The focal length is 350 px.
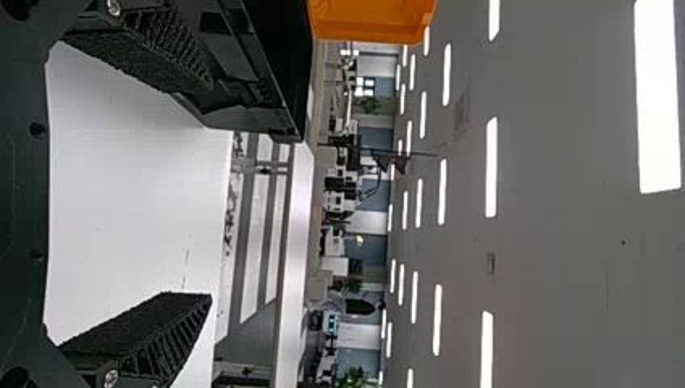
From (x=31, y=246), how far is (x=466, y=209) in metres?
5.692

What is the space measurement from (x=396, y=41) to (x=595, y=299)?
2.706 metres

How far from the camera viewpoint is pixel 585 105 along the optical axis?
2696 mm

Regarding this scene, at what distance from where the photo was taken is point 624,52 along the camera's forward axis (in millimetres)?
2326

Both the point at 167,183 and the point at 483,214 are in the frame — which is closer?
the point at 167,183

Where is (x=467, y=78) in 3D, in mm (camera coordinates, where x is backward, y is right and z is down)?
(-5875, 2103, -1920)

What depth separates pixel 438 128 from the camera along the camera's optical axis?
24.900 feet

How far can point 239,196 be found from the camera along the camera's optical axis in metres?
2.986

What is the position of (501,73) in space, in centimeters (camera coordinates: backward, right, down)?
(-444.5, 202.7, -151.7)

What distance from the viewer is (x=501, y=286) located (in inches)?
156.40

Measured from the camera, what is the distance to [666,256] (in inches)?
74.89

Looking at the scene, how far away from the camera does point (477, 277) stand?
4.756 meters

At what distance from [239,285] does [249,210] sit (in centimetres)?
67.8

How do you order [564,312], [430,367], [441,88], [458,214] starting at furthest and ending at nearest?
[441,88], [430,367], [458,214], [564,312]

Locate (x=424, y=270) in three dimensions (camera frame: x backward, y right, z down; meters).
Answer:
(-8.069, 1.875, 1.807)

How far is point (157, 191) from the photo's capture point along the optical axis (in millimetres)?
420

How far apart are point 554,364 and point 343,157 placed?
7.375m

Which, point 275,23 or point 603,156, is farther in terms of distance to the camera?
point 603,156

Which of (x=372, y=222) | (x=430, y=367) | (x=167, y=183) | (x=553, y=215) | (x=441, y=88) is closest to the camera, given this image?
(x=167, y=183)

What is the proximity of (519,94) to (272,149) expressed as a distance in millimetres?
2812

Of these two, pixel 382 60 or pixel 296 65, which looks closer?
pixel 296 65

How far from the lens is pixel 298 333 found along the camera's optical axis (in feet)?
5.498

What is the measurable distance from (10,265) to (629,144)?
2888mm
